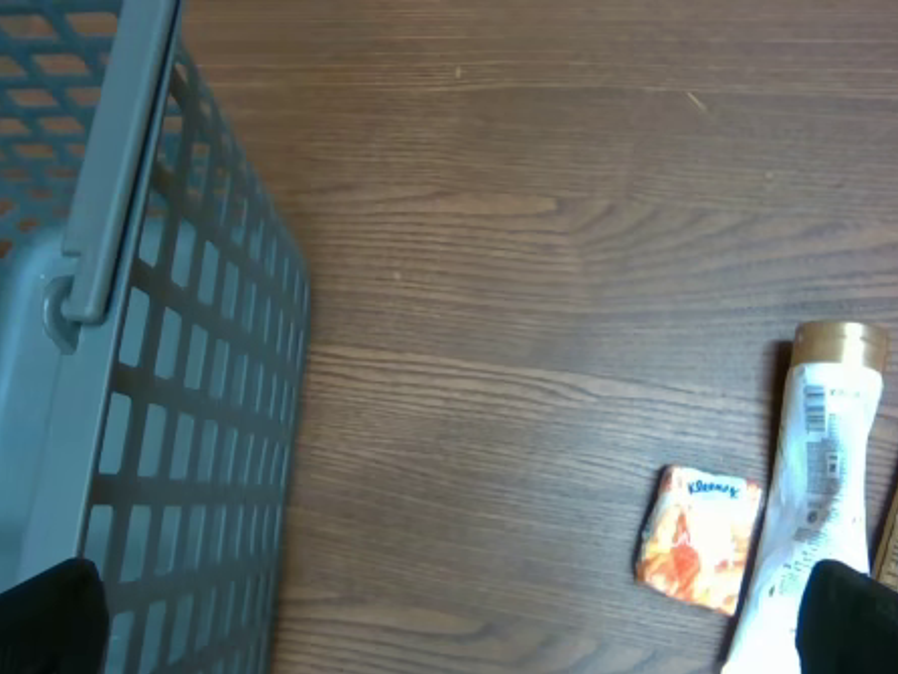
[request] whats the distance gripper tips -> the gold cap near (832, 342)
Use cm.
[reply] 34.9 centimeters
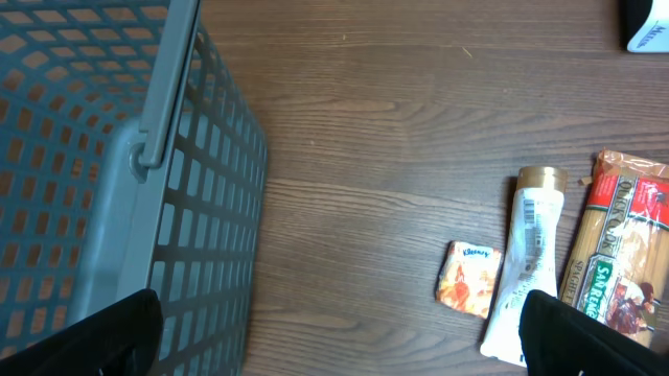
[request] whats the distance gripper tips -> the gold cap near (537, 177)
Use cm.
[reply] 35.0 centimeters
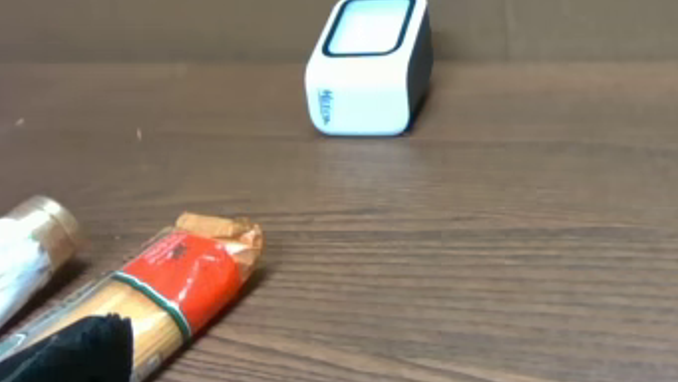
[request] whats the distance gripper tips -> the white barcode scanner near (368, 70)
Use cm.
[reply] 43.4 centimeters
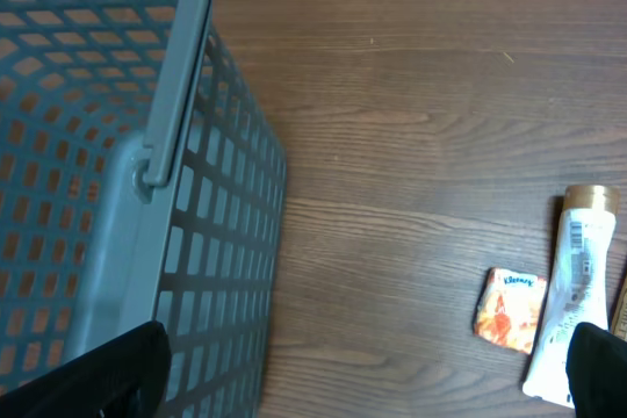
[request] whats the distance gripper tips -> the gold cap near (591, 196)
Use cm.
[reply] 34.9 centimeters
